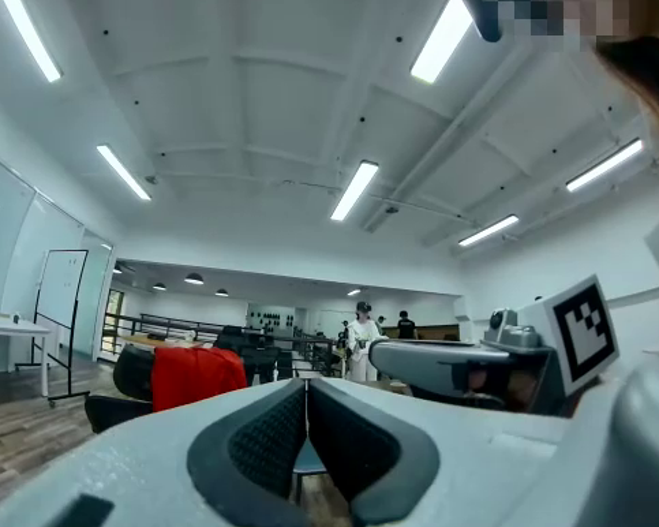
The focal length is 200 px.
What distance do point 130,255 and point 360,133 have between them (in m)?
4.994

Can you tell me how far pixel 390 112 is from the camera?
2388 millimetres

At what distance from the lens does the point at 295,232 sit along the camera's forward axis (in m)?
4.436

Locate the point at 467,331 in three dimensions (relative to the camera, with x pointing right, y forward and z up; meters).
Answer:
(3.855, 5.064, -1.799)

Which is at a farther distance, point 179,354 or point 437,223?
point 437,223

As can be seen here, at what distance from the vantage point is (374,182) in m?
3.634

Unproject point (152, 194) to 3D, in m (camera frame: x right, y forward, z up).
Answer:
(-3.740, 3.406, 1.566)

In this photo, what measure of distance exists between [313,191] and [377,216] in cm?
142.6

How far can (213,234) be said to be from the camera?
3918 millimetres

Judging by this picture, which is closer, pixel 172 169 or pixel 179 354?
pixel 179 354

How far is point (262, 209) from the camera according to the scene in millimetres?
4381

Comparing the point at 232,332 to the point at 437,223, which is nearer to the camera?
the point at 232,332

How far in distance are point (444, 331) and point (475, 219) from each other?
3.205m

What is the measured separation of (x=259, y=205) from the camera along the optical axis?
437.5cm

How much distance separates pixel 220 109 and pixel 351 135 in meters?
1.860

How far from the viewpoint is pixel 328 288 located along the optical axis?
6078 mm

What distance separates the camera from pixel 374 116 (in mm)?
2476

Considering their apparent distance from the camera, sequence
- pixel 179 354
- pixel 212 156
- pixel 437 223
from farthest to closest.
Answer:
pixel 437 223
pixel 212 156
pixel 179 354

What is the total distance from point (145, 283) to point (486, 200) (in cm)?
946.3

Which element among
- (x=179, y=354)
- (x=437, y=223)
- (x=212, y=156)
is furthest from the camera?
(x=437, y=223)

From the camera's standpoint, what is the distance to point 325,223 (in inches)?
185.08

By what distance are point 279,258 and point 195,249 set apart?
1.763m

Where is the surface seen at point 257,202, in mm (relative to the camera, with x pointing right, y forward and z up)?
(-1584, 4335, 1375)
